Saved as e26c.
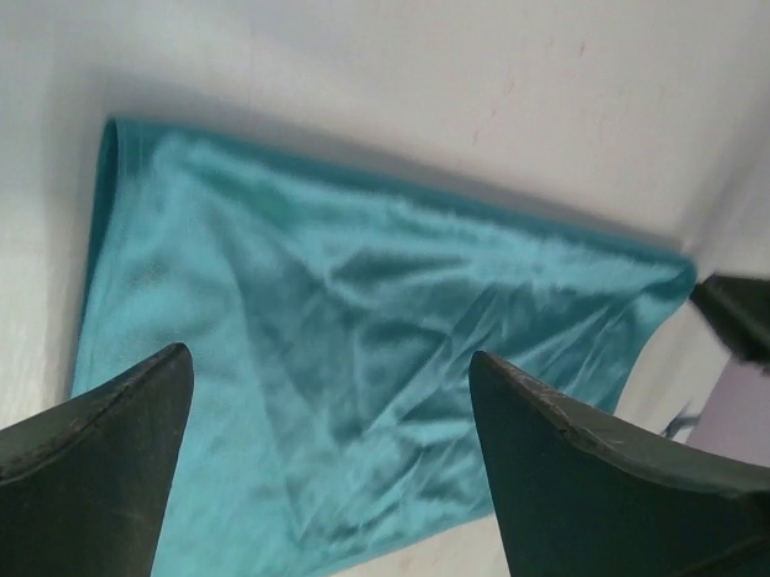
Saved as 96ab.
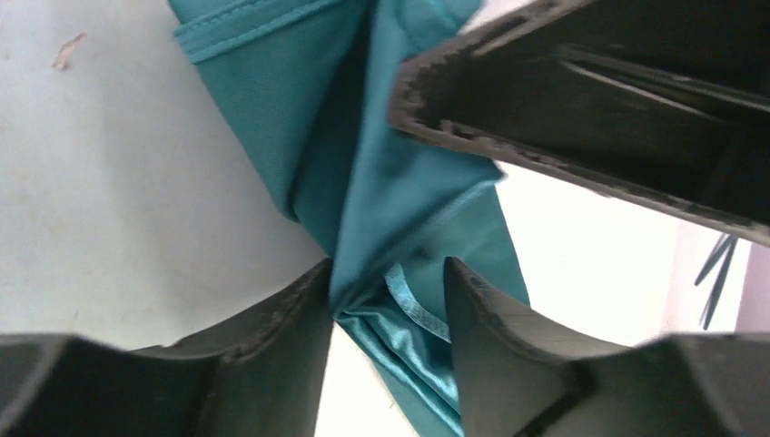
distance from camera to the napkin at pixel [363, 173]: 111 mm.
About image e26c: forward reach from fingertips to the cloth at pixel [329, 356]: 59 mm.
